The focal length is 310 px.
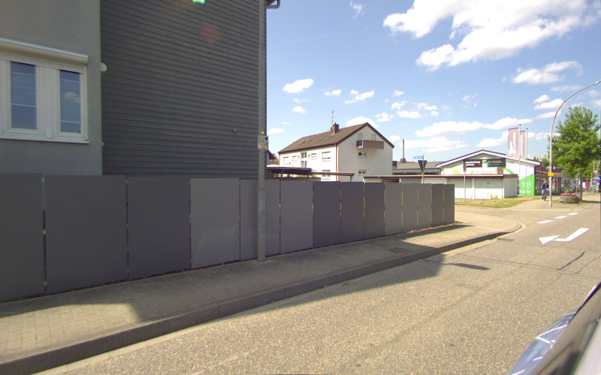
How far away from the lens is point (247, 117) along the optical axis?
8.94 meters

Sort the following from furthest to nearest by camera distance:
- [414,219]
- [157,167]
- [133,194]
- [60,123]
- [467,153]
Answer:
[467,153] > [414,219] > [157,167] > [60,123] > [133,194]

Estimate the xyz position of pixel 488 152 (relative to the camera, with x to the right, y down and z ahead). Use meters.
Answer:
(27.38, -4.28, 44.39)

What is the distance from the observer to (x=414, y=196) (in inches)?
372

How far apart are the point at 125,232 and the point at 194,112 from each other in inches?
172

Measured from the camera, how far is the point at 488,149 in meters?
44.2

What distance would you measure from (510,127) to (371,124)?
19.8m

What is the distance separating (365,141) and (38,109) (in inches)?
1730

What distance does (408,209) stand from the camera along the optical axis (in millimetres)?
9221

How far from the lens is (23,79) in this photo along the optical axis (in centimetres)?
513

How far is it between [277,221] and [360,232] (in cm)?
262

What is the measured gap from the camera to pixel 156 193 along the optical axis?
4.60 metres

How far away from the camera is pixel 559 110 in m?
20.6

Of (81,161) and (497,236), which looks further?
(497,236)

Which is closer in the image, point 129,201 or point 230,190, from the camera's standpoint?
point 129,201

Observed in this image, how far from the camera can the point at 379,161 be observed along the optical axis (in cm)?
4967

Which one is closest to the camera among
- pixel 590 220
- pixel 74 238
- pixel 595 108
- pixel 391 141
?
pixel 74 238

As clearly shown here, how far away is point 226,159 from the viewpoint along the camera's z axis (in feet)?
28.2

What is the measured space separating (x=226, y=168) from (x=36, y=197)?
5021 millimetres

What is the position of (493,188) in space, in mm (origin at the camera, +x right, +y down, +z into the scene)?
(19902, 424, 31323)

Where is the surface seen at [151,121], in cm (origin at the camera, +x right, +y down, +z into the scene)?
(-343, -143, 736)

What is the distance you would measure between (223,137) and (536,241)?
29.9 ft

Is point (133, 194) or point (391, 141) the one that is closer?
point (133, 194)
